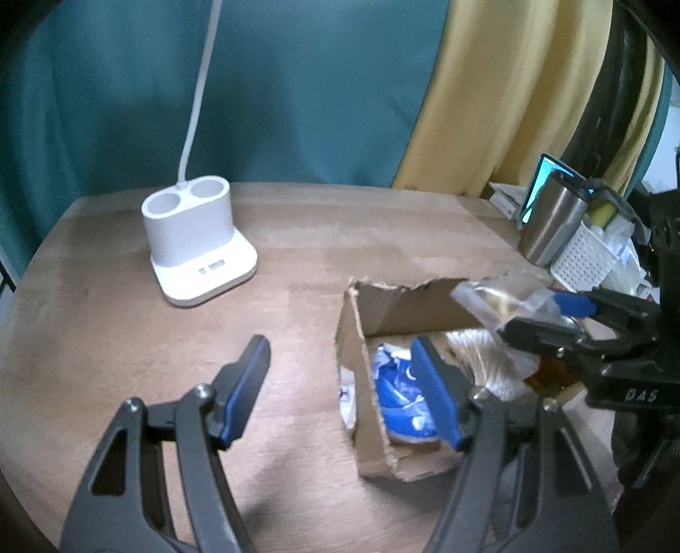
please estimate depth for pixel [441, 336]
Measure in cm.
It's roughly 22.8 cm from the lens.

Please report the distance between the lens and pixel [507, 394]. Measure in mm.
Depth: 163 mm.

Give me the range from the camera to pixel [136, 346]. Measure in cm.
The camera is 16.4 cm from pixel [136, 346].

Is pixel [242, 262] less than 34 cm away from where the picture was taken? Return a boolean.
true

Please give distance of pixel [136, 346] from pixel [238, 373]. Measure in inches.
That's roughly 6.3 in.

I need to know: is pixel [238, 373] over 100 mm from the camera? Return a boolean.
false

